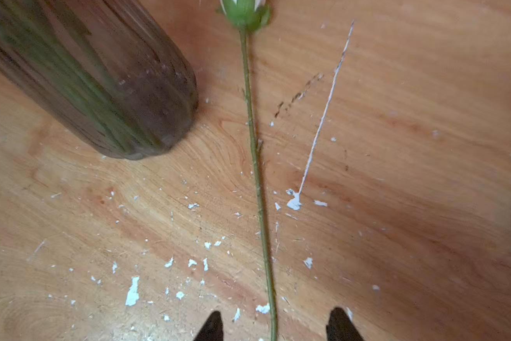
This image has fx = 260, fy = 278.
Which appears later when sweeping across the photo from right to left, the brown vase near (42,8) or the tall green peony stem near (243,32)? The brown vase.
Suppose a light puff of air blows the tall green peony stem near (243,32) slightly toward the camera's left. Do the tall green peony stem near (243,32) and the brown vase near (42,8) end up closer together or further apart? Closer together.
